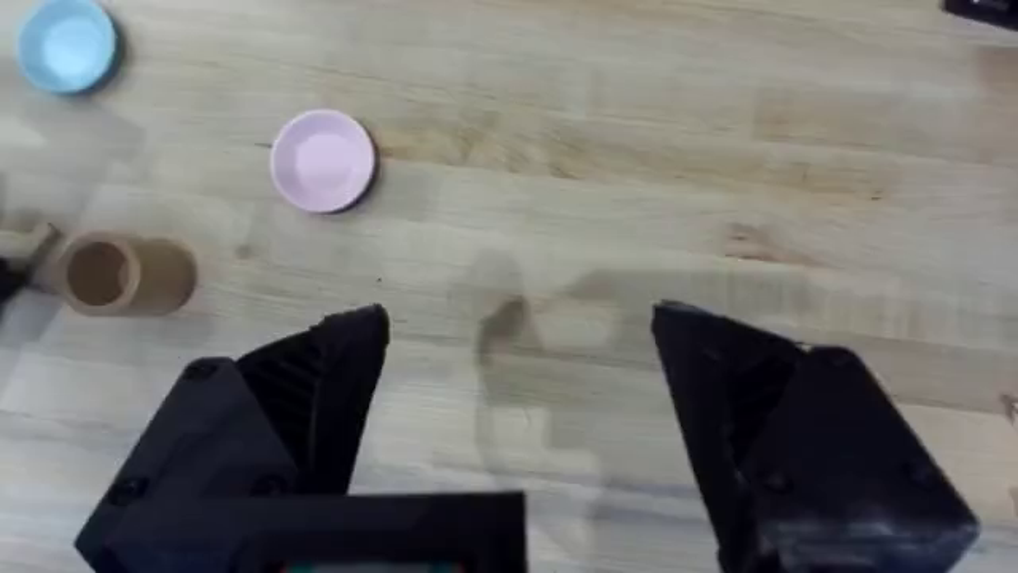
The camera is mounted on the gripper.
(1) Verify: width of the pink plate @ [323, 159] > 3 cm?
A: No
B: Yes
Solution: B
